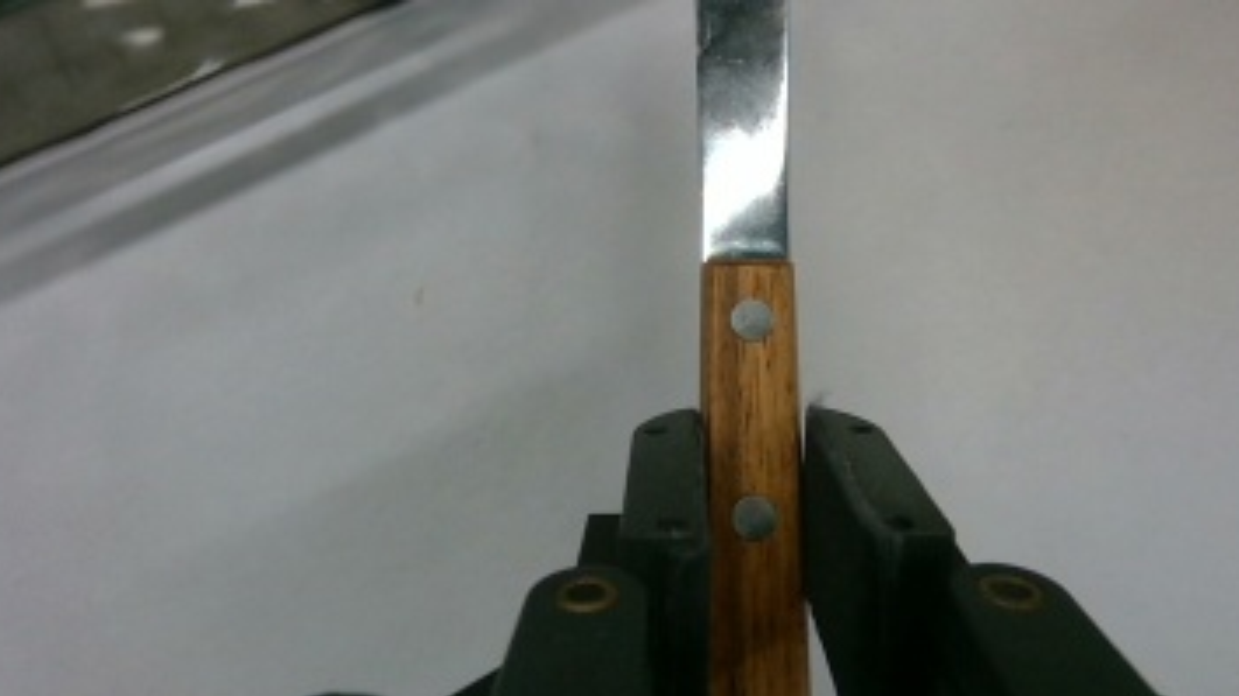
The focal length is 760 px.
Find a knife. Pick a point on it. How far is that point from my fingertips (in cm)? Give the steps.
Where the fingertips would meet: at (758, 464), depth ≈ 11.2 cm
Knife: at (750, 403), depth ≈ 9.0 cm
Forward = object depth - fingertip depth = 9.0 - 11.2 = -2.2 cm
Right of the fingertips ≈ -0.3 cm
Down from the fingertips ≈ -0.8 cm
Straight-line distance = sqrt(forward^2 + right^2 + down^2) = sqrt((-2.2)^2 + (-0.3)^2 + (-0.8)^2) = 2.4 cm
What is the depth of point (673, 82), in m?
0.173
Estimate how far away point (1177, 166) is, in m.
0.185
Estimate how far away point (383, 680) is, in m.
0.130
